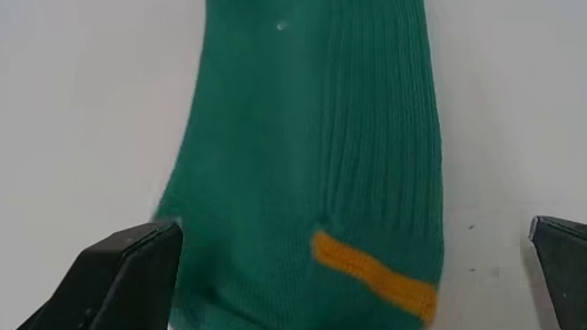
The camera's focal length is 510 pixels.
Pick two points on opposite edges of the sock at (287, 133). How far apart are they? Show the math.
Actual size: about 6.6 cm
Edge pixels: (186, 133), (439, 133)
Size in the image = 439 - 186 = 253 px
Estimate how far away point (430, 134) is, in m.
0.12
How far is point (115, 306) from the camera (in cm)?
6.8
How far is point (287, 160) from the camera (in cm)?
11.9
